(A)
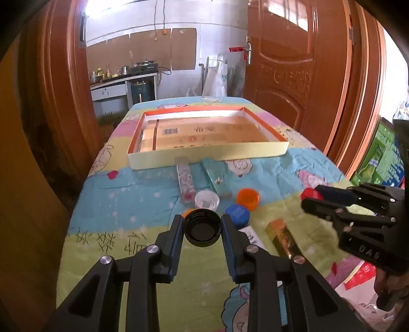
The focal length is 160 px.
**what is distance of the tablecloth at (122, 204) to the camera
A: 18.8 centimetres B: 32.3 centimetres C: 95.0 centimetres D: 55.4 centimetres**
A

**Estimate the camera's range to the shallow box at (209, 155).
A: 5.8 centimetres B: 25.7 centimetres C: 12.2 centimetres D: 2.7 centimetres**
B

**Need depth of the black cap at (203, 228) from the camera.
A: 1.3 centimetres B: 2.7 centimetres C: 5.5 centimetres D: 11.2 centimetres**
D

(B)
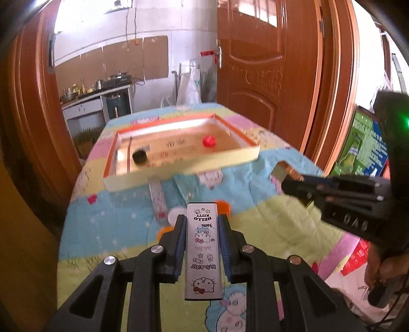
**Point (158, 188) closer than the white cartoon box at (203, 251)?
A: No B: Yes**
A

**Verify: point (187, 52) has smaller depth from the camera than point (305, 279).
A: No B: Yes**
A

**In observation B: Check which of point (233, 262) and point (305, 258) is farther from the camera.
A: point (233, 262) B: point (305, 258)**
B

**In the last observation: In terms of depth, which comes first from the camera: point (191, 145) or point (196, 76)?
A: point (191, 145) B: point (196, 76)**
A

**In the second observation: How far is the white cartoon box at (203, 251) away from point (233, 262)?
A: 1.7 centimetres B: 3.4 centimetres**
B

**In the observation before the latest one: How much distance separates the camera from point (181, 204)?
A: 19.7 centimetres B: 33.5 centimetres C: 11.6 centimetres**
A

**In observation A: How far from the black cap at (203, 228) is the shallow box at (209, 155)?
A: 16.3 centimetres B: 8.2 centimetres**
A

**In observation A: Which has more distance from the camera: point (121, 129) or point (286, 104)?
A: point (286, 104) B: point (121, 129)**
A

